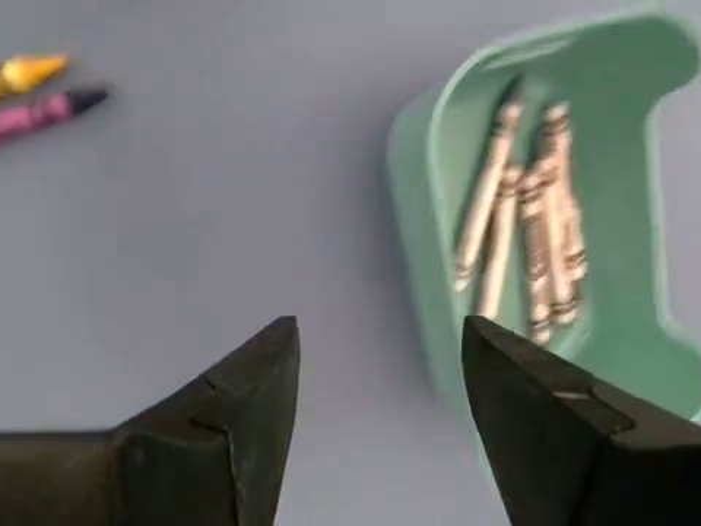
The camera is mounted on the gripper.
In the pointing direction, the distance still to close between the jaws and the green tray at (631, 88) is 8.9 centimetres.
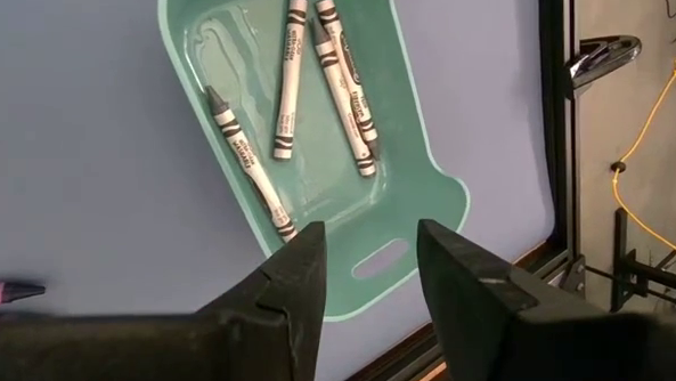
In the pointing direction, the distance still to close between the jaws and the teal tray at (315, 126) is 10.6 centimetres.
